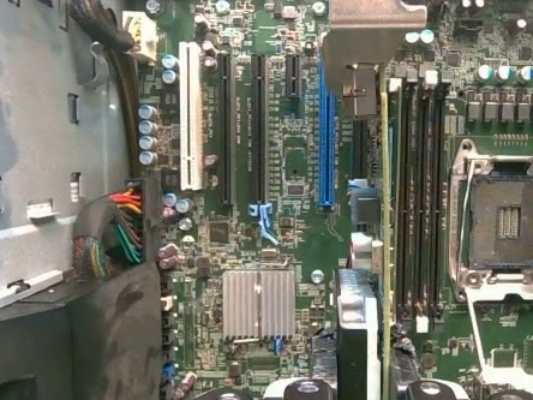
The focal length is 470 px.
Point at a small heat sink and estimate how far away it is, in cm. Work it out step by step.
Position in the image: (259, 303)
Endpoints: (222, 303), (294, 303)
Apparent span = 294 - 222 = 72 px
Actual span ≈ 4.5 cm
Depth = focal length × actual span / apparent span = 470 × 4.5 / 72 = 29.4 cm
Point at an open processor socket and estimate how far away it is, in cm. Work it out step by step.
Position in the image: (509, 220)
Endpoints: (508, 156), (508, 293)
Apparent span = 293 - 156 = 137 px
Actual span ≈ 8.5 cm
Depth = focal length × actual span / apparent span = 470 × 8.5 / 137 = 29.2 cm
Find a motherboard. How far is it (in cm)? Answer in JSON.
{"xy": [255, 237], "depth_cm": 29.6}
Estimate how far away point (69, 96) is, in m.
0.227
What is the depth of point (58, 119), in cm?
21.6
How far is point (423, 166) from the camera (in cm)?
29.2
